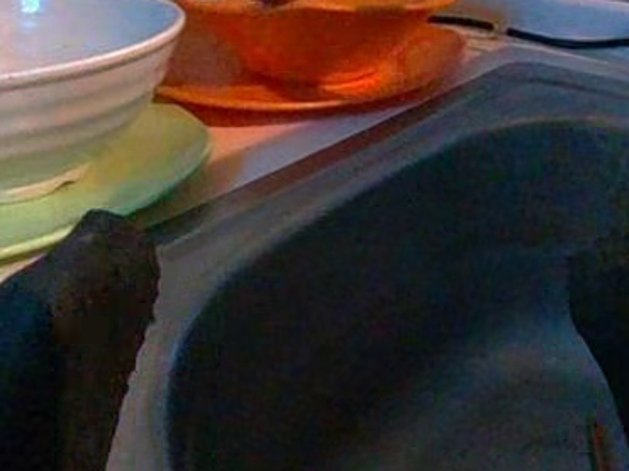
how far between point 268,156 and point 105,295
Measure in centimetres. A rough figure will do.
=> 25 cm
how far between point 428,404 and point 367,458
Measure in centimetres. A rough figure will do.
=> 5 cm
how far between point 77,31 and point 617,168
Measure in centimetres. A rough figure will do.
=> 29 cm
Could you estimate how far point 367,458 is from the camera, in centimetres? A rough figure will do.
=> 36 cm
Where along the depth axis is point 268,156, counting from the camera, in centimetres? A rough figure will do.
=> 32 cm
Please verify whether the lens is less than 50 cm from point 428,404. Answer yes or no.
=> yes
